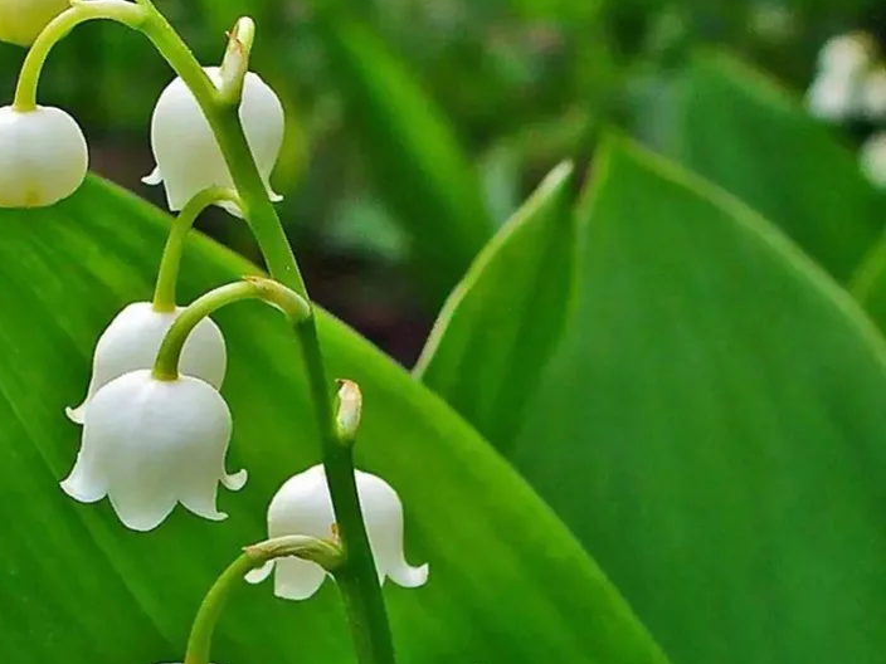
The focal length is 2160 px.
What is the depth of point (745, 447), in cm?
12.8
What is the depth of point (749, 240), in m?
0.130
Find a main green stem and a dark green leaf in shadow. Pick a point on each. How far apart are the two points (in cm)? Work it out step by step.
Main green stem: at (351, 540), depth ≈ 8.9 cm
Dark green leaf in shadow: at (505, 316), depth ≈ 12.7 cm
Gap in the image plane ≈ 1.7 cm
Depth gap = 12.7 - 8.9 = 3.8 cm
Straight-line distance = √(gap in the image plane² + depth gap²) = √(1.7² + 3.8²) = 4.2 cm
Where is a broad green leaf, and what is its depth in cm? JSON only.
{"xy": [408, 152], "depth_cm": 19.6}
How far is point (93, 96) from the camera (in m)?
0.257
